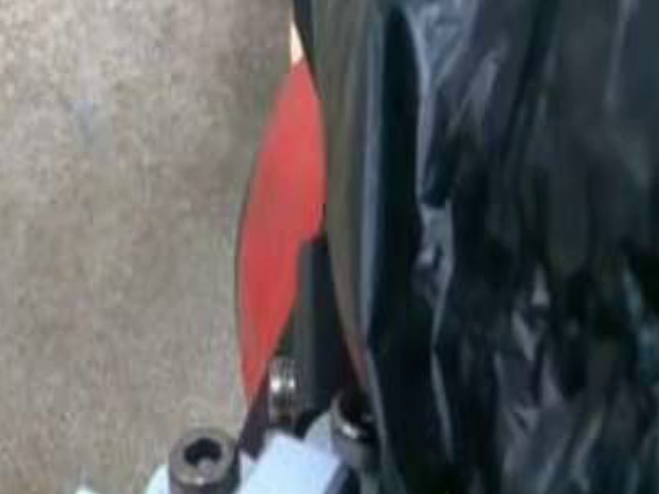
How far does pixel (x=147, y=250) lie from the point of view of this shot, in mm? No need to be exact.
416 mm.
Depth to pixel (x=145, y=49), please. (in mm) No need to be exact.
454 mm.
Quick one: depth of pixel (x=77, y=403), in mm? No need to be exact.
381 mm.
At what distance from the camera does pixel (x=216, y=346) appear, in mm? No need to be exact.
413 mm.
